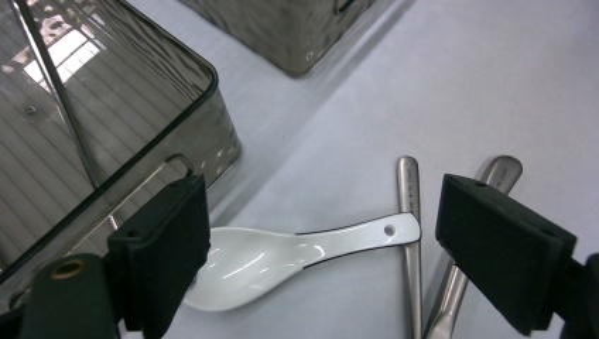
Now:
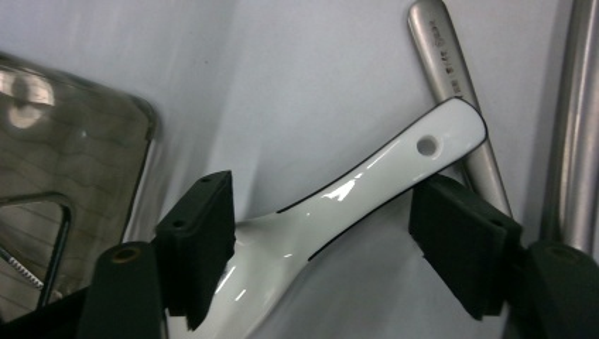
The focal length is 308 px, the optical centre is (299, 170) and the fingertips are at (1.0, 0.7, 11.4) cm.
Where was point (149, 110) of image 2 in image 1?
[236, 144]
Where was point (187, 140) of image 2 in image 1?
[251, 173]
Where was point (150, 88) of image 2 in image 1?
[243, 135]
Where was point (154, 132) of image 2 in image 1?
[235, 160]
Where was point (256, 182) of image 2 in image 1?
[285, 213]
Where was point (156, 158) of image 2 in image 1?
[227, 175]
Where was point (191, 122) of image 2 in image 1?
[259, 163]
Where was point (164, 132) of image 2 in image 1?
[241, 162]
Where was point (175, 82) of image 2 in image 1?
[260, 138]
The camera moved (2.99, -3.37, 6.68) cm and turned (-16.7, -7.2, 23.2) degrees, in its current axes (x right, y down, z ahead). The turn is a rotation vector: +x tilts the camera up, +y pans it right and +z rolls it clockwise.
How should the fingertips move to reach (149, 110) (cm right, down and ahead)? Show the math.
Same point in image 1: (236, 144)
Lens distortion: small
With the camera's turn undone = (236, 144) rotated by (16.7, 7.2, -23.2) degrees = (249, 74)
Shift in x = 249 - 149 = 100 px
Pixels from centre = 249 - 299 = -50 px
Depth = (focal length × move right - pixels from centre × move ahead) / shift = (308 × 2.99 - (-50) × 6.68) / 100 = (920.92 - (-334)) / 100 = 1254.92 / 100 = 12.5 cm
Right of the camera = (x - centre x) × depth / focal length = (149 - 299) × 12.5 / 308 = -6.1 cm
Down from the camera = (y - centre y) × depth / focal length = (110 - 170) × 12.5 / 308 = -2.4 cm
Offset = (right, down, depth) - fingertips = (-6.1, -2.4, 12.5) - (1.0, 0.7, 11.4) = (-7.1, -3.1, 1.1) cm
Is that point where the fingertips would close? no
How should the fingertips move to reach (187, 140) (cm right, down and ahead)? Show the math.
Same point in image 1: (251, 173)
Lens distortion: small
With the camera's turn undone = (251, 173) rotated by (16.7, 7.2, -23.2) degrees = (275, 95)
Shift in x = 275 - 187 = 88 px
Pixels from centre = 275 - 299 = -24 px
Depth = (focal length × move right - pixels from centre × move ahead) / shift = (308 × 2.99 - (-24) × 6.68) / 88 = (920.92 - (-160.32)) / 88 = 1081.24 / 88 = 12.3 cm
Right of the camera = (x - centre x) × depth / focal length = (187 - 299) × 12.3 / 308 = -4.5 cm
Down from the camera = (y - centre y) × depth / focal length = (140 - 170) × 12.3 / 308 = -1.2 cm
Offset = (right, down, depth) - fingertips = (-4.5, -1.2, 12.3) - (1.0, 0.7, 11.4) = (-5.5, -1.9, 0.9) cm
Is that point where the fingertips would close? no
